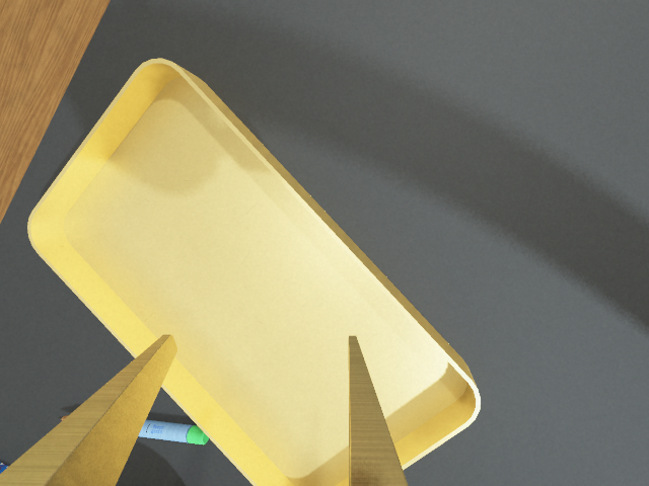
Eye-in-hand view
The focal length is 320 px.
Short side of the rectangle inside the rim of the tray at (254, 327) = 168 mm
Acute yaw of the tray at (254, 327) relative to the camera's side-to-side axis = 46°
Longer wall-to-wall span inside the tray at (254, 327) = 301 mm
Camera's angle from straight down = 15°
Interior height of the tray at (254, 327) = 24 mm
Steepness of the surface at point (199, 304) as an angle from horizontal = 0°
